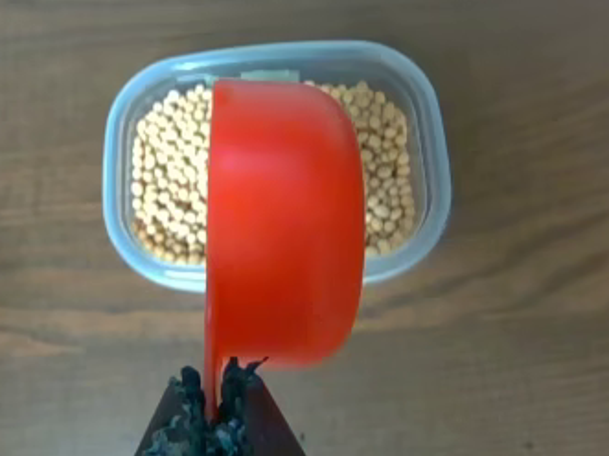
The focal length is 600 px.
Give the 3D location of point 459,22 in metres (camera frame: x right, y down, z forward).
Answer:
(0.094, -0.128, 0.390)

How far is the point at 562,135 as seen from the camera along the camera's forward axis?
1.220 ft

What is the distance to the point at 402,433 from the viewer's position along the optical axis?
1.061 ft

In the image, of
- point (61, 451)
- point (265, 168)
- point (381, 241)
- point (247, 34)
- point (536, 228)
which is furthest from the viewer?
point (247, 34)

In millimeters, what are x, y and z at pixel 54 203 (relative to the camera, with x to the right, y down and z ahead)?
(-154, -15, 347)

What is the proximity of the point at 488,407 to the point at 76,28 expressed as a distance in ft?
1.108

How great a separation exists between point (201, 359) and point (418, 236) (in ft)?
0.448

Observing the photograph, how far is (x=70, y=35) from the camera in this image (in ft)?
1.240

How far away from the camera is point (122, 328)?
0.330 m

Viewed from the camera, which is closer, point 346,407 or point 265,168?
point 265,168

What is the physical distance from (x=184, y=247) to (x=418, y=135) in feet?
0.407

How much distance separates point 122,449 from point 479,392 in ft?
0.626

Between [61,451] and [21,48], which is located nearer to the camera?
[61,451]

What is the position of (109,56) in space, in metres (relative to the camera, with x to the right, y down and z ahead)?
(-0.128, -0.114, 0.375)

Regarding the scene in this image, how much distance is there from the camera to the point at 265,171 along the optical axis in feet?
0.336

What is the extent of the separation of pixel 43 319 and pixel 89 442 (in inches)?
2.94

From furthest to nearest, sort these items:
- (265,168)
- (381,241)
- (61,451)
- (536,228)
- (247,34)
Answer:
(247,34) > (536,228) > (61,451) > (381,241) > (265,168)

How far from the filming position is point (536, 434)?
32.6cm

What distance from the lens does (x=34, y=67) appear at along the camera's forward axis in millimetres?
371

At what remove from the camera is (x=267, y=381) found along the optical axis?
327 mm

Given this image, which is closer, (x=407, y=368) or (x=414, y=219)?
(x=414, y=219)

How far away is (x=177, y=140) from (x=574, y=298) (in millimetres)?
226

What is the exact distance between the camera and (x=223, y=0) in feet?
1.273
